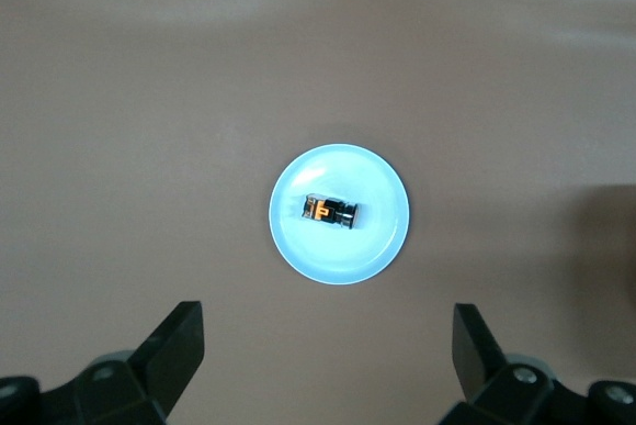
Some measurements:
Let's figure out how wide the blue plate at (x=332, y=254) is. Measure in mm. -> 186 mm
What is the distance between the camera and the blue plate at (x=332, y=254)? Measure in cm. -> 57.6 cm
